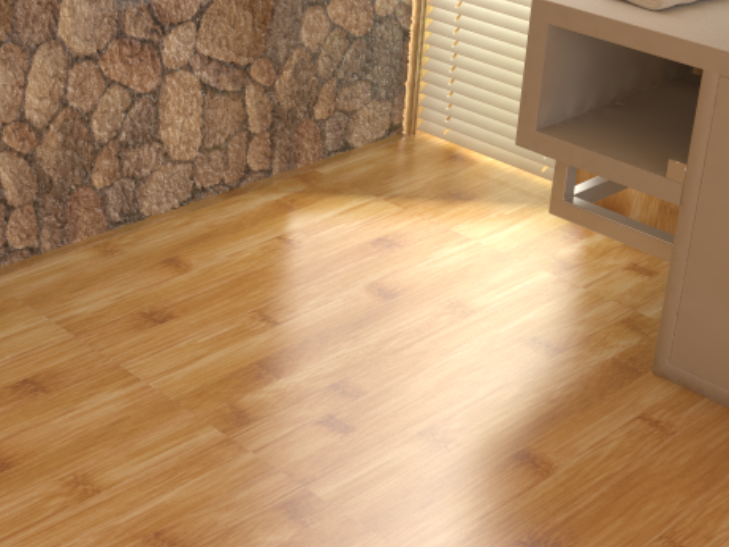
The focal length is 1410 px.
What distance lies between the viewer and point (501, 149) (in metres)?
3.15

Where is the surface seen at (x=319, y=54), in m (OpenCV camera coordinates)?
(-0.10, -0.46, 2.96)

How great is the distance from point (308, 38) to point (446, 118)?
0.46 m

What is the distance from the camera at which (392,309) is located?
2.53m

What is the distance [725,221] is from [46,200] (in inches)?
46.9

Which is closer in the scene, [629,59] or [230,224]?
[629,59]

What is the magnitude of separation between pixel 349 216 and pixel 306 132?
0.83 feet

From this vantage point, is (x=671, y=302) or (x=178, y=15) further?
(x=178, y=15)

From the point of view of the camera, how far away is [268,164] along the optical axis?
2966mm

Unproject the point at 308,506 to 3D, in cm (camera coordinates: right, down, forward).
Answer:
(-8, 33, 200)

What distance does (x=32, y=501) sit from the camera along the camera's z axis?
6.42ft

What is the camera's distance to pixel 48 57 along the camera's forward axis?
96.1 inches

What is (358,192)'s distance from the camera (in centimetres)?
299

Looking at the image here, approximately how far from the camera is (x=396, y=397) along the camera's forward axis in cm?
227

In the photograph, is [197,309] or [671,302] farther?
[197,309]

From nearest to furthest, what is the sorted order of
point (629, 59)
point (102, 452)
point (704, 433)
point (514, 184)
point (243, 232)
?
point (102, 452) < point (704, 433) < point (629, 59) < point (243, 232) < point (514, 184)

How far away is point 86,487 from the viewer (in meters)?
2.00

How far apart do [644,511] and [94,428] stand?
2.68 ft

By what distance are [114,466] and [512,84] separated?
4.57ft

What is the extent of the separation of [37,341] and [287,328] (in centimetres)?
43

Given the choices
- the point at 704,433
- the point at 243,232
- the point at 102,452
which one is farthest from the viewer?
the point at 243,232

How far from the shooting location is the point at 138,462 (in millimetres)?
2060

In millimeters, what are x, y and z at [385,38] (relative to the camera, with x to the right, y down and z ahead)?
(47, -519, 3099)
